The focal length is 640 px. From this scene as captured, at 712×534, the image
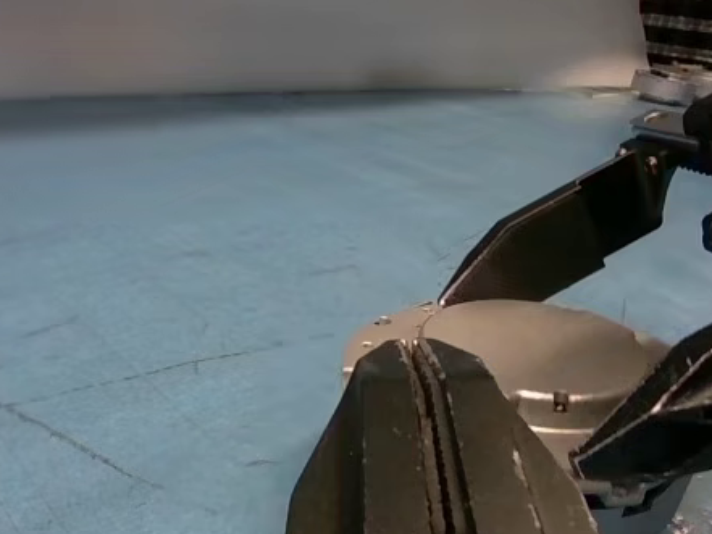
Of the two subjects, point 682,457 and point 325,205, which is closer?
point 682,457

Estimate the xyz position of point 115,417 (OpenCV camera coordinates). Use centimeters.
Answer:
(-7.2, 4.5, 18.8)

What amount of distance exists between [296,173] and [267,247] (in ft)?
0.433

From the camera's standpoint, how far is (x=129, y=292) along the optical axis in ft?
0.850

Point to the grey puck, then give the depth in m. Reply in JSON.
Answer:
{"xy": [556, 371], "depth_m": 0.128}

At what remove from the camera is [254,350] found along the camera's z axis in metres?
0.227

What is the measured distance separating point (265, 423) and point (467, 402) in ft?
0.415

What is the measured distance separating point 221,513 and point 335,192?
0.886 ft

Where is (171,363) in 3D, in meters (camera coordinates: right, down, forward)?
(-0.063, 0.033, 0.216)

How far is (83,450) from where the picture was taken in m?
0.173

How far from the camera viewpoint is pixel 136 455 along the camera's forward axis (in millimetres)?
173

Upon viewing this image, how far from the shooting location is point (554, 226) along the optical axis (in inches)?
6.58

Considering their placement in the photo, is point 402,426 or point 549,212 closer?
point 402,426

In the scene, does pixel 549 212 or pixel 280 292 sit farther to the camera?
pixel 280 292

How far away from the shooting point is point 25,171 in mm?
390

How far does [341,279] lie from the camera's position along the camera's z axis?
285 millimetres

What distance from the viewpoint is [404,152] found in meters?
0.517

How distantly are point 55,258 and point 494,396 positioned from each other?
9.96 inches
